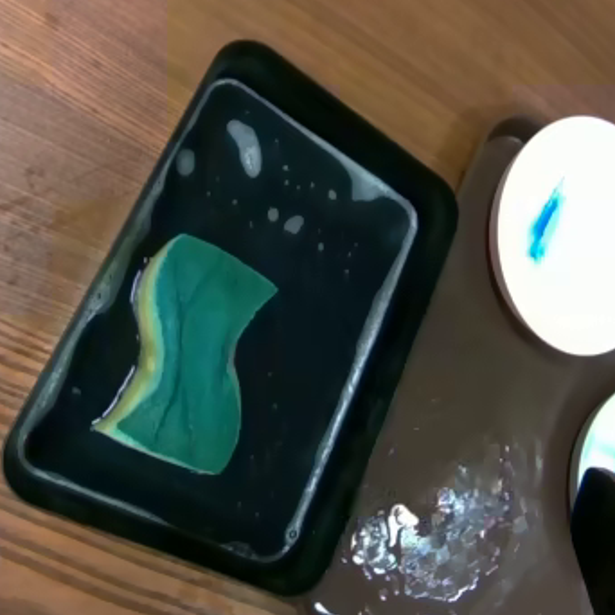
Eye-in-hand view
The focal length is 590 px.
(1) Left or right of the gripper: the teal sponge?
Solution: left
(2) Please state the horizontal and vertical adjustment that aligns the gripper's axis with the brown tray at 463,508. Give it in millimetres. Number only. Use signs: + is left and down.
Solution: [-127, +246]
(3) How far must the arm move sideways so the gripper is aligned with the black tray at 414,294? Give it in millimetres. Number only. Use signs: + is left.
Solution: -88
(4) find the forward offset of the teal sponge from the fingertips along the approach axis
Give it in millimetres. Number only.
Solution: 210
(5) At what distance from the camera does the brown tray at 463,508 appear? Give it in millimetres. Number only.
Solution: 413
(6) Forward distance along the tool axis, fingertips to the black tray at 414,294? Give it in millimetres. Number only.
Solution: 286
